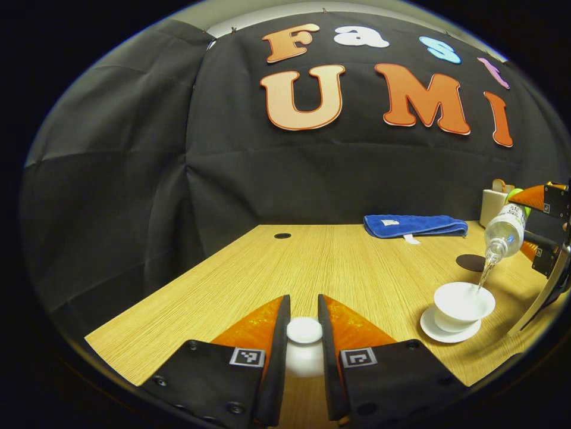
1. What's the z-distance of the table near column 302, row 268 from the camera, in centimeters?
38 centimeters.
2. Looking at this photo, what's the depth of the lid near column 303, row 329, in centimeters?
Approximately 10 centimeters.
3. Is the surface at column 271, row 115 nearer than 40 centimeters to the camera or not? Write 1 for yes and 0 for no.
0
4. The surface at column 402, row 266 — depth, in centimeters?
Somewhere near 33 centimeters.
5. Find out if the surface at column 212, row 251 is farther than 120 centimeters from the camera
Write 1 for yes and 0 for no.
0
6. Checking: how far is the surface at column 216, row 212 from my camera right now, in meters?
Approximately 0.72 meters.
